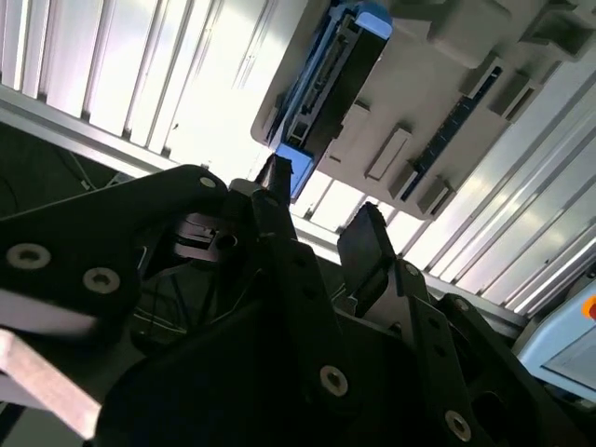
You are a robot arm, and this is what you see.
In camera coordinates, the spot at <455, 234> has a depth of 41 centimetres.
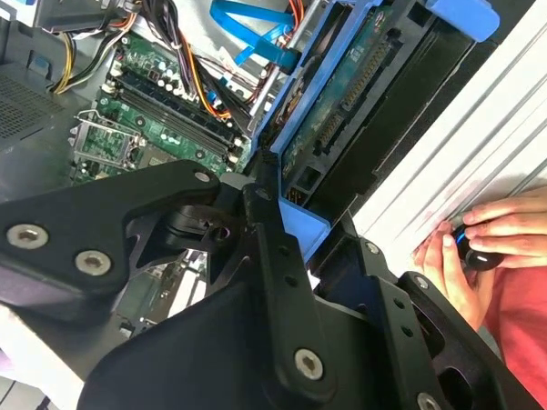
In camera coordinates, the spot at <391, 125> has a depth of 12 centimetres.
